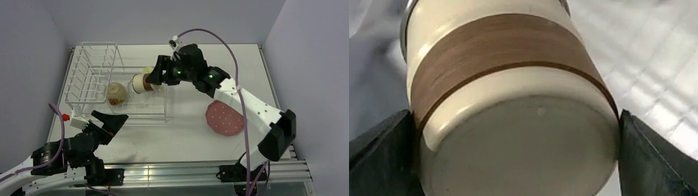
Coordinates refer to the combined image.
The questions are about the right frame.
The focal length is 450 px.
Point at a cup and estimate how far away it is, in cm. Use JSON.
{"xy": [500, 81], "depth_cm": 12.5}
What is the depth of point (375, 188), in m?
0.108
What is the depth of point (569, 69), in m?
0.133
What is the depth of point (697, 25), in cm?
40.0
